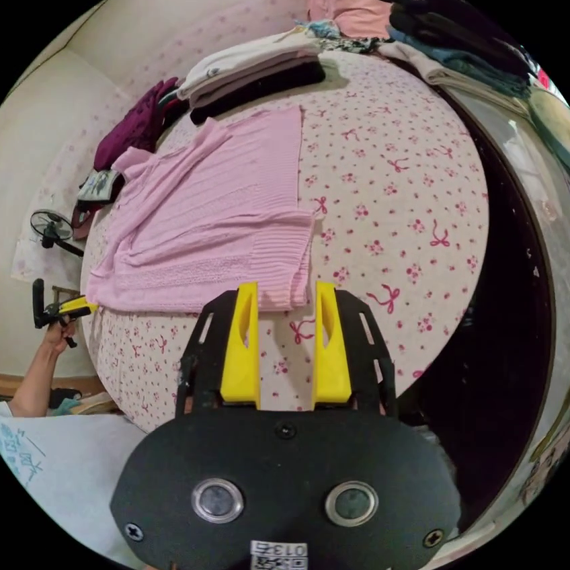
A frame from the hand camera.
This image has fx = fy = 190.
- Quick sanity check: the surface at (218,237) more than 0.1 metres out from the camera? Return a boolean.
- true
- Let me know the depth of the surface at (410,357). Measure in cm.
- 15.8 centimetres from the camera.
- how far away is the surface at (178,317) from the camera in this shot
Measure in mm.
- It's 259 millimetres away.
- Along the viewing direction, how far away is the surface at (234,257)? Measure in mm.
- About 240 millimetres.
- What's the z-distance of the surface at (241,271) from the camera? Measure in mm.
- Depth: 231 millimetres.
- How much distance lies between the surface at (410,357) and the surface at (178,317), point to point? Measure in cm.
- It comes to 30.8 centimetres.
